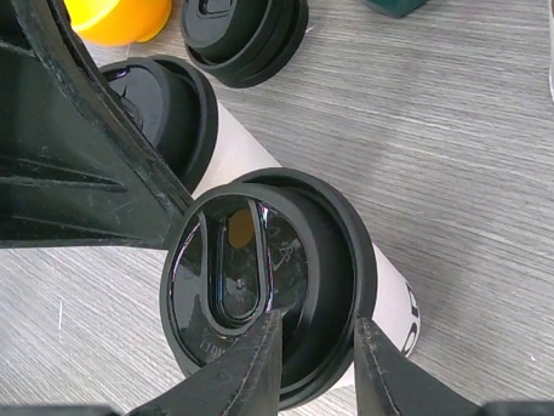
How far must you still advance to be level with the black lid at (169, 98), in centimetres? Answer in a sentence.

Moving straight along its axis, the tool tip reaches the level of the black lid at (169, 98) after 10.4 cm.

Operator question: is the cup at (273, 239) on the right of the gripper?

Nope

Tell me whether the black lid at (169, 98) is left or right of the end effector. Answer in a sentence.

Relative to my fingers, the black lid at (169, 98) is on my left.

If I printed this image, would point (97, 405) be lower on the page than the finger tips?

Yep.

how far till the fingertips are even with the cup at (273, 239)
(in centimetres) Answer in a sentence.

Looking down the gripper's axis, the fingertips are behind the cup at (273, 239) by 2.8 cm.

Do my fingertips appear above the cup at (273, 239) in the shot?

Nope.

